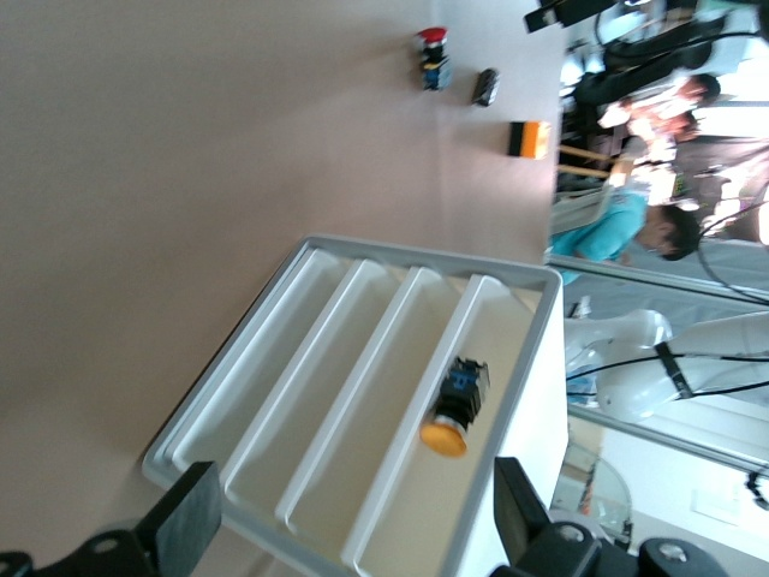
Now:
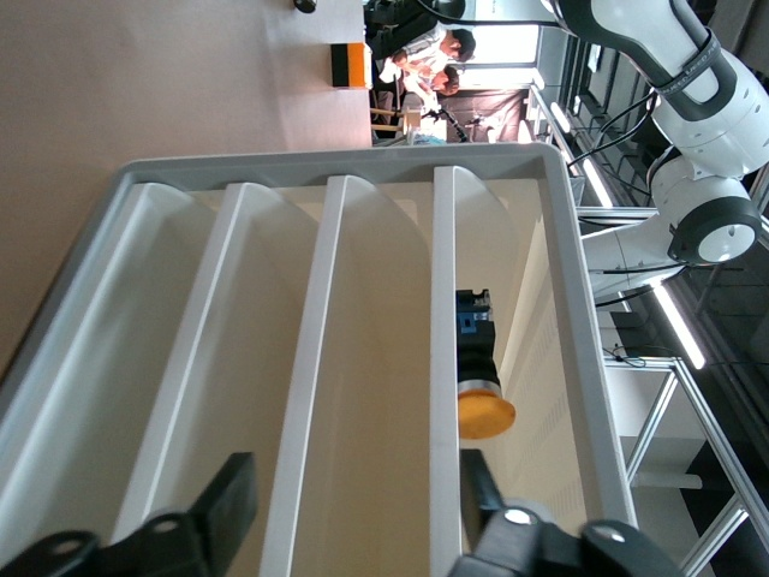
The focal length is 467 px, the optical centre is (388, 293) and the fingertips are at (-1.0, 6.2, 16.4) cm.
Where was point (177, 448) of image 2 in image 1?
[283, 411]
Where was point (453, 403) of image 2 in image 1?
[414, 422]
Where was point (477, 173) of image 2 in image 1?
[505, 282]
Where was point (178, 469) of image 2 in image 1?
[279, 423]
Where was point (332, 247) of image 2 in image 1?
[394, 313]
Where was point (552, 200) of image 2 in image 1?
[536, 316]
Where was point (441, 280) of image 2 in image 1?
[441, 350]
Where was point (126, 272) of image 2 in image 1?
[292, 298]
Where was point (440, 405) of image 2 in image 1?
[407, 421]
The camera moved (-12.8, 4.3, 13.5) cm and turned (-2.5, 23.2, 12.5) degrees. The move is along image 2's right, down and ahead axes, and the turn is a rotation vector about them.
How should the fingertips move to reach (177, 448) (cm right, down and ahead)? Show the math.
In image 1: (283, 411)
Lens distortion: small
Corrected for the turn = (283, 411) rotated by (2.5, -23.2, -12.5) degrees = (89, 456)
Parallax in x = 89 - 177 = -88 px
Pixels from centre = 89 - 388 = -299 px
Depth = (focal length × move right - pixels from centre × move ahead) / parallax = (467 × (-12.8) - (-299) × 13.5) / (-88) = (-5977.6 - (-4036.5)) / (-88) = -1941.1 / (-88) = 22.1 cm
Right of the camera = (x - centre x) × depth / focal length = (177 - 388) × 22.1 / 467 = -10.0 cm
Down from the camera = (y - centre y) × depth / focal length = (448 - 293) × 22.1 / 467 = 7.3 cm
From the fingertips = (right, down, depth) - fingertips = (-10.0, 7.3, 22.1) - (-1.0, 6.2, 16.4) = (-9.0, 1.1, 5.7) cm
If I closed now, would that point be between the fingertips? no
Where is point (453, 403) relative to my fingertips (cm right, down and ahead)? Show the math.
In image 1: (414, 422)
Lens distortion: small
Corrected for the turn = (414, 422) rotated by (2.5, -23.2, -12.5) degrees = (248, 418)
Parallax in x = 248 - 453 = -205 px
Pixels from centre = 248 - 388 = -140 px
Depth = (focal length × move right - pixels from centre × move ahead) / parallax = (467 × (-12.8) - (-140) × 13.5) / (-205) = (-5977.6 - (-1890)) / (-205) = -4087.6 / (-205) = 19.9 cm
Right of the camera = (x - centre x) × depth / focal length = (453 - 388) × 19.9 / 467 = 2.8 cm
Down from the camera = (y - centre y) × depth / focal length = (403 - 293) × 19.9 / 467 = 4.7 cm
From the fingertips = (right, down, depth) - fingertips = (2.8, 4.7, 19.9) - (-1.0, 6.2, 16.4) = (3.8, -1.5, 3.5) cm
If I closed now, would that point be between the fingertips? no
